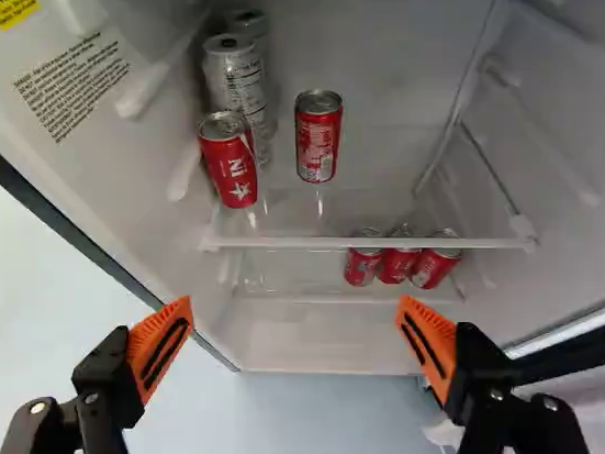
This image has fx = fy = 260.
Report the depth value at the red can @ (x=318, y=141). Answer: 323 mm
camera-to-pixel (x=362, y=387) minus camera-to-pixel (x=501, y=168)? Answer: 178 mm
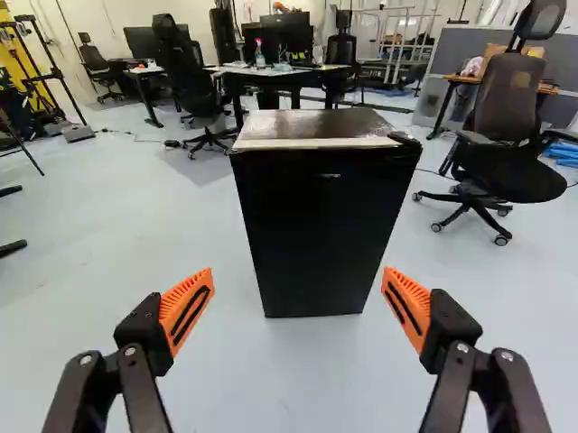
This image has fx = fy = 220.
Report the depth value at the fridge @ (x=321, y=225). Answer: 661 mm
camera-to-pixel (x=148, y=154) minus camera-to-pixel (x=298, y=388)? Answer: 1846 mm
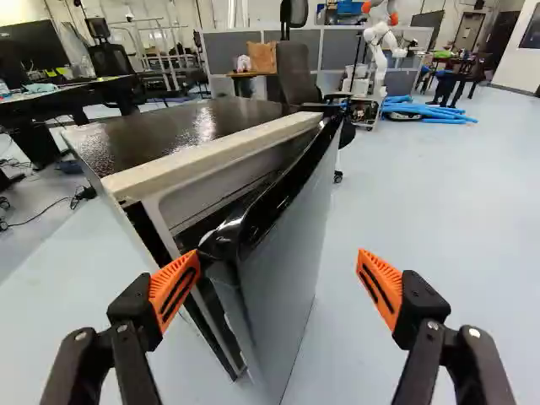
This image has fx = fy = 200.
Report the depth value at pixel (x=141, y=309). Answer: 108 mm
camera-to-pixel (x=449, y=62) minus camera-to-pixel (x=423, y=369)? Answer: 4613 mm
